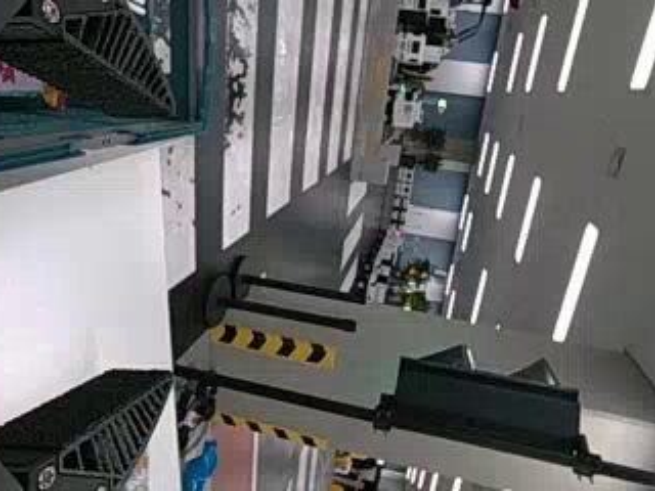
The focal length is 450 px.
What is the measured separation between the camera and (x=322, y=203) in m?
5.219

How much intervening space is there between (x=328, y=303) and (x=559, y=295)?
2566 mm

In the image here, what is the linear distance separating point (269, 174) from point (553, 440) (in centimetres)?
245.2

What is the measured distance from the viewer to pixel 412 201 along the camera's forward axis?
14.610m

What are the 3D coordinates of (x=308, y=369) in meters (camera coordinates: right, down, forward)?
(-0.115, 0.754, 2.709)

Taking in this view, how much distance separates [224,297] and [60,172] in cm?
232.9

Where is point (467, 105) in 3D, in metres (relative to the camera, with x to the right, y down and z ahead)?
(4.333, -4.330, 13.510)

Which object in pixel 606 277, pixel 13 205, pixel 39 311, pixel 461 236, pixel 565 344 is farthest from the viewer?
pixel 461 236

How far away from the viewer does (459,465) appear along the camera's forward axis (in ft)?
8.641

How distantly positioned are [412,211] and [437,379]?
13.200 meters

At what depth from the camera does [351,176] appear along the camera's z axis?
22.445ft

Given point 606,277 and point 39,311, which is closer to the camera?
point 39,311

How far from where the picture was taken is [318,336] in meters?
2.843

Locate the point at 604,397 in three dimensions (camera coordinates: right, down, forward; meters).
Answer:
(1.573, 0.866, 2.454)

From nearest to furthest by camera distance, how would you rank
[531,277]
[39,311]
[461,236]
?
[39,311] < [531,277] < [461,236]

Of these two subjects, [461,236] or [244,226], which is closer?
[244,226]

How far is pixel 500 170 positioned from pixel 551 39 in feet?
9.382

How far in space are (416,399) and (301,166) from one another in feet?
8.989

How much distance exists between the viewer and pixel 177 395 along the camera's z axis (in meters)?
2.458

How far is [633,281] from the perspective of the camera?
305.2cm

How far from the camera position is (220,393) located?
2.899m

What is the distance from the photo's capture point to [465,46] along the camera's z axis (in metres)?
13.210

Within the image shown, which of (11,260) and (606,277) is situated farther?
(606,277)
